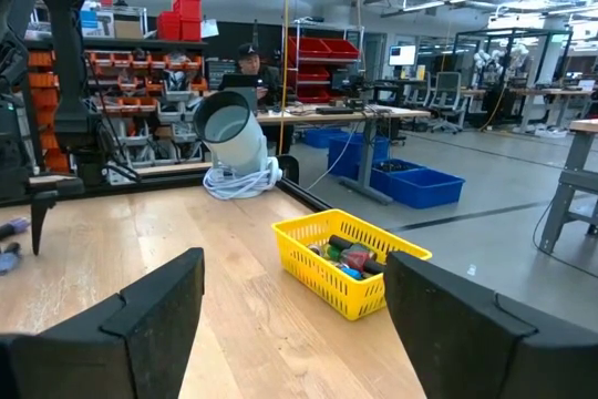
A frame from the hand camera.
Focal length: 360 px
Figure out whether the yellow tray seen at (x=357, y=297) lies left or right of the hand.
right

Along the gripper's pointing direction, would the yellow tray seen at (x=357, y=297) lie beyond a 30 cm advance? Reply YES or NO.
NO.

